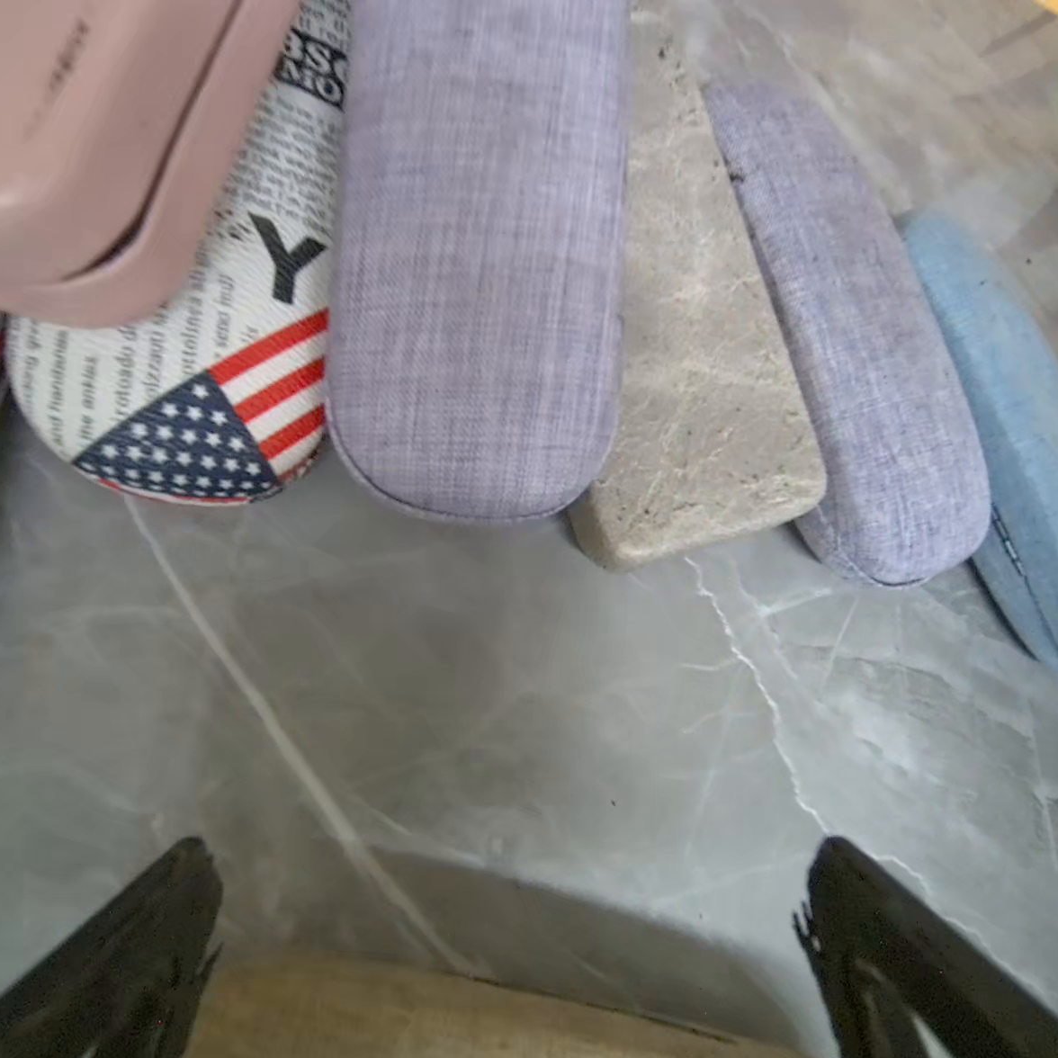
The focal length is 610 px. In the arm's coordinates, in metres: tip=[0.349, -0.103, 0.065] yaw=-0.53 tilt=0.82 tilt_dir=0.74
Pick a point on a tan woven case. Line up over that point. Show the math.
Tan woven case: pixel (443, 1024)
Where the gripper would land: (443, 828)
Offset right in the image ~ -0.004 m
Offset up in the image ~ -0.029 m
Image right, in the arm's axes = (cos(yaw), sin(yaw)) = (cos(-0.53), sin(-0.53)) = (0.863, -0.506)
Image up, in the arm's axes = (-sin(yaw), cos(yaw)) = (0.506, 0.863)
Move = offset right * image right + offset up * image up = -0.004 * (0.863, -0.506) + (-0.029) * (0.506, 0.863) = (-0.018, -0.023) m
Target = tip + move = (0.349, -0.103) + (-0.018, -0.023) = (0.331, -0.126) m
Distance to move = sqrt((-0.018)**2 + (-0.023)**2) = 0.029 m
Lined up before moving (within 0.02 m)? 0.029 >= 0.02, so no
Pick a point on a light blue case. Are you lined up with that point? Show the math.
Light blue case: pixel (1042, 468)
Where the gripper would land: (443, 828)
Offset right in the image ~ 0.175 m
Offset up in the image ~ 0.092 m
Image right, in the arm's axes = (cos(yaw), sin(yaw)) = (cos(-0.53), sin(-0.53)) = (0.863, -0.506)
Image up, in the arm's axes = (-sin(yaw), cos(yaw)) = (0.506, 0.863)
Move = offset right * image right + offset up * image up = 0.175 * (0.863, -0.506) + 0.092 * (0.506, 0.863) = (0.198, -0.009) m
Target = tip + move = (0.349, -0.103) + (0.198, -0.009) = (0.547, -0.112) m
Distance to move = sqrt(0.198**2 + (-0.009)**2) = 0.198 m
Lined up (within 0.02 m)? 0.198 >= 0.02, so no
